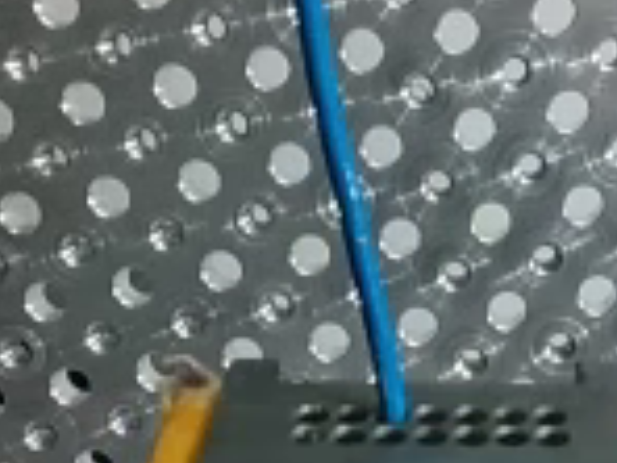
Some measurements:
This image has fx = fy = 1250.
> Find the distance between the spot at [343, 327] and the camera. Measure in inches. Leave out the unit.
11.2
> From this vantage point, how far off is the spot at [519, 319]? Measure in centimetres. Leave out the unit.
28.1
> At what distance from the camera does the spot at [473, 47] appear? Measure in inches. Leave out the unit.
10.5
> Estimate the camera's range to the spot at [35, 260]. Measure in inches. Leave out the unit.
11.3
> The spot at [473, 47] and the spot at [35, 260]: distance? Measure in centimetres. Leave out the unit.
10.7
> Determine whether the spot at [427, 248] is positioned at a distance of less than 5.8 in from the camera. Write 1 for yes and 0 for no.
0
